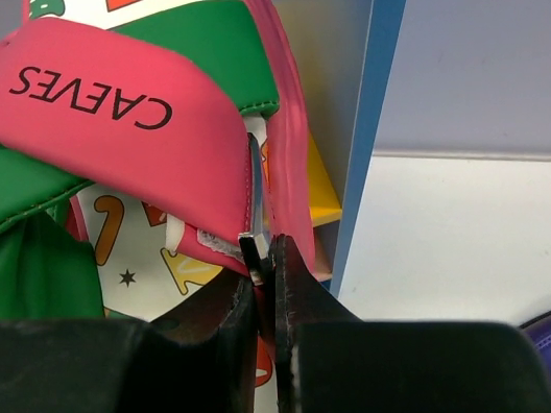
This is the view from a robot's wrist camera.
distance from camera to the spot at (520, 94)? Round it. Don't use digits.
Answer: forty-seven centimetres
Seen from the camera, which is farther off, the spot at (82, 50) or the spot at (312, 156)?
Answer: the spot at (312, 156)
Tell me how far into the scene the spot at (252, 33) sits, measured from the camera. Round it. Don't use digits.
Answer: fourteen centimetres
